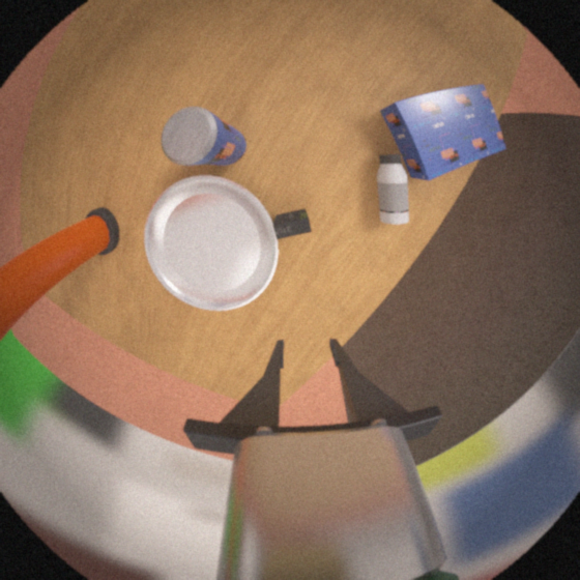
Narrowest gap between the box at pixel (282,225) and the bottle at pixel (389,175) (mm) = 102
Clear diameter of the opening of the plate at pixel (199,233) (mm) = 213
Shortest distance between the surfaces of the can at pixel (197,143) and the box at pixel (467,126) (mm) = 190
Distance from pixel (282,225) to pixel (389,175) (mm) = 153
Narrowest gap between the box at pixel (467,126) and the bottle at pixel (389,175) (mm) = 13
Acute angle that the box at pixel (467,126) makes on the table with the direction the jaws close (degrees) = 31
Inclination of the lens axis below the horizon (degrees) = 59
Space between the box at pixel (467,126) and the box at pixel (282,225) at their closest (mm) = 166
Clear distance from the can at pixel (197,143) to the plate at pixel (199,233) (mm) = 16
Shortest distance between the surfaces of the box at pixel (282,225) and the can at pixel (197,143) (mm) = 94
